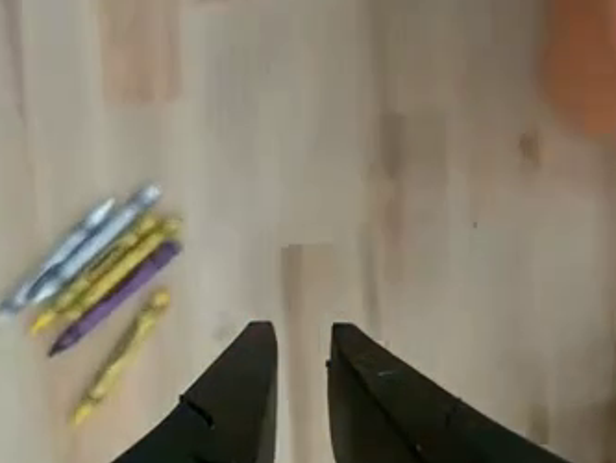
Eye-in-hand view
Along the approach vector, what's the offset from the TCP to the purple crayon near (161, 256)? 7.9 inches from the fingertips.
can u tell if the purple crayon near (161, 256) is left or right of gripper left
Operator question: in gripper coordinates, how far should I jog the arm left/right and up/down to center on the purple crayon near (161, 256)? It's 2.4 inches left and 2.2 inches down in the gripper's frame.
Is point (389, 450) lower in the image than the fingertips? Yes.
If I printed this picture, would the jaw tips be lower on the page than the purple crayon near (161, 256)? Yes.
